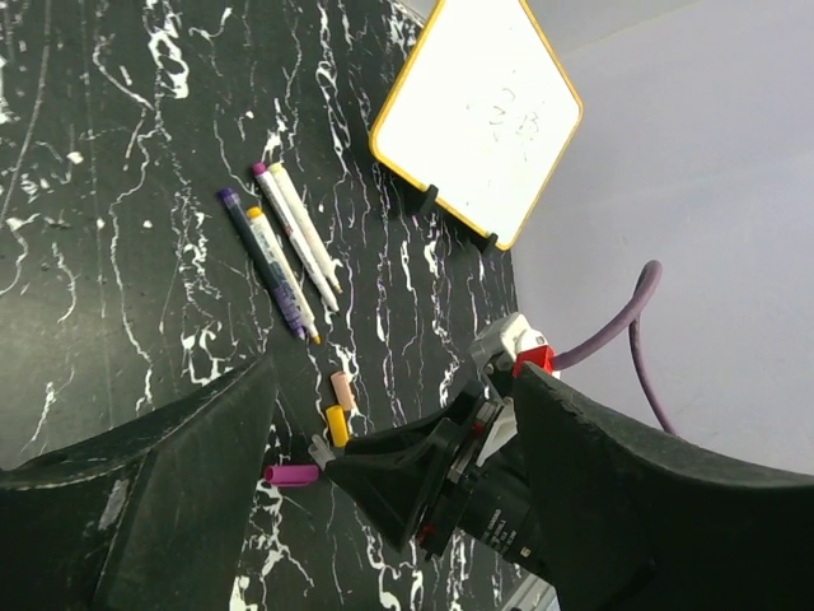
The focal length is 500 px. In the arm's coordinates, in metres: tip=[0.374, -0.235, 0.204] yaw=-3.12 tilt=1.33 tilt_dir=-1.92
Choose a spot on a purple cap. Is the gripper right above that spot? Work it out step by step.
Purple cap: at (286, 476)
Going straight down, the gripper lands at: (89, 397)
Error right in the image ~ 0.129 m
Error up in the image ~ -0.044 m
Image right, in the arm's axes = (cos(yaw), sin(yaw)) = (cos(-3.12), sin(-3.12)) = (-1.000, -0.022)
Image up, in the arm's axes = (-sin(yaw), cos(yaw)) = (0.022, -1.000)
Move = error right * image right + error up * image up = 0.129 * (-1.000, -0.022) + (-0.044) * (0.022, -1.000) = (-0.130, 0.041) m
Target = tip + move = (0.374, -0.235) + (-0.130, 0.041) = (0.244, -0.194) m
Length of the move = sqrt((-0.130)**2 + 0.041**2) = 0.136 m
Lined up (within 0.02 m)? 0.136 >= 0.02, so no
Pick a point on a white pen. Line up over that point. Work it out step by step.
White pen: at (263, 177)
Going straight down, the gripper lands at: (89, 397)
Error right in the image ~ 0.089 m
Error up in the image ~ 0.163 m
Image right, in the arm's axes = (cos(yaw), sin(yaw)) = (cos(-3.12), sin(-3.12)) = (-1.000, -0.022)
Image up, in the arm's axes = (-sin(yaw), cos(yaw)) = (0.022, -1.000)
Move = error right * image right + error up * image up = 0.089 * (-1.000, -0.022) + 0.163 * (0.022, -1.000) = (-0.085, -0.165) m
Target = tip + move = (0.374, -0.235) + (-0.085, -0.165) = (0.289, -0.400) m
Length of the move = sqrt((-0.085)**2 + (-0.165)**2) = 0.186 m
Lined up to begin with (within 0.02 m)? 0.186 >= 0.02, so no
